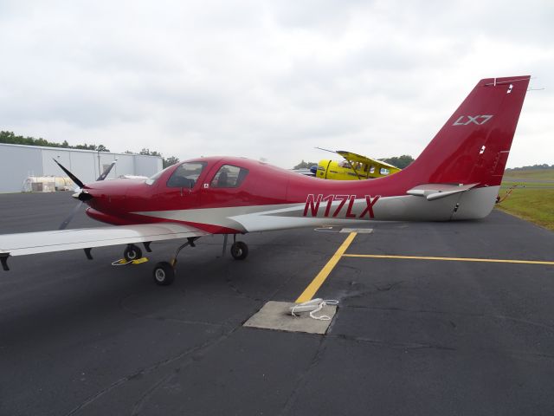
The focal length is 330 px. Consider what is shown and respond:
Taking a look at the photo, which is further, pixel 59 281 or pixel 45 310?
pixel 59 281

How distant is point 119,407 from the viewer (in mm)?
3053

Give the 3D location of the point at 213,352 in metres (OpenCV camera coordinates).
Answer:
(-0.76, 1.72, 3.99)

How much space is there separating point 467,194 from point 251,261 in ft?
16.3

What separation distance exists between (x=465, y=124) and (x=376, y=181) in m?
1.74

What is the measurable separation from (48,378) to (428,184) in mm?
6031

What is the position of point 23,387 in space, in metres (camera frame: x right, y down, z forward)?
(-2.57, 1.82, 3.38)

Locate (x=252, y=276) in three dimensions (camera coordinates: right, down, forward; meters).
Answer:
(-0.52, 1.45, 7.04)

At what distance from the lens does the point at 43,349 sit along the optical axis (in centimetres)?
418

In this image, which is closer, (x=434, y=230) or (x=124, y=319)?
(x=124, y=319)

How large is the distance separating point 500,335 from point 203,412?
378cm

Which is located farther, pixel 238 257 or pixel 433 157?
pixel 238 257

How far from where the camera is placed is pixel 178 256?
29.8 feet

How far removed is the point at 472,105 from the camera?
5633 millimetres

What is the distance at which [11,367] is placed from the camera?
12.4 feet

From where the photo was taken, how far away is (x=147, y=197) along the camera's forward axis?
7.57 metres

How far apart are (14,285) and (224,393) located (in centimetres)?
588

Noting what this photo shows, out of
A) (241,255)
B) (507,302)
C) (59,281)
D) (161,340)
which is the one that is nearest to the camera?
(161,340)

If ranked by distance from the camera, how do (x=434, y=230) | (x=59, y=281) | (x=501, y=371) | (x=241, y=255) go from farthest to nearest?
(x=434, y=230)
(x=241, y=255)
(x=59, y=281)
(x=501, y=371)

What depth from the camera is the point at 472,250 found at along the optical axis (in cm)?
935

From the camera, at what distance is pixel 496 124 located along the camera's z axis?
5.55m

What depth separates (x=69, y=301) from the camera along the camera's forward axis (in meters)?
5.87

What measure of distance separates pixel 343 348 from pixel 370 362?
1.26 feet
